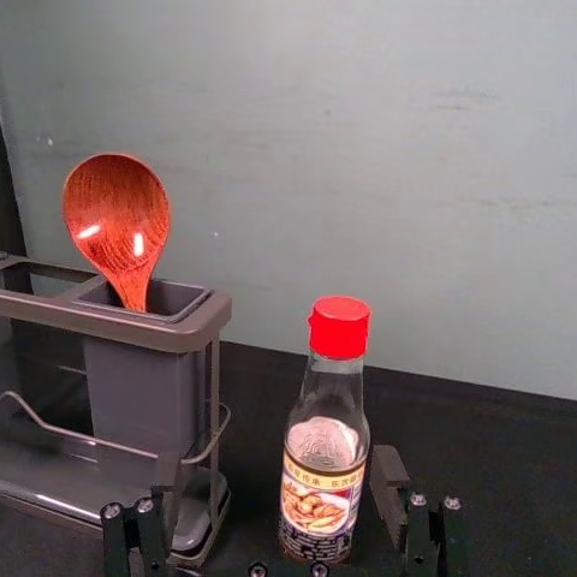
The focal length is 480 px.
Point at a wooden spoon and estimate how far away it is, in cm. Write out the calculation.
Location: (116, 221)
Opposite edges: (116, 154), (116, 292)
Size in the image = 292 - 154 = 138 px
Real size ≈ 7.8 cm
Distance = focal length × real size / size in the image = 480 × 7.8 / 138 = 27.1 cm
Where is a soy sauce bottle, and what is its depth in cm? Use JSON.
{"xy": [323, 462], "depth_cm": 24.4}
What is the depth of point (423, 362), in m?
0.817
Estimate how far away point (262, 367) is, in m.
0.508
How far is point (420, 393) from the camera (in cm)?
46.7
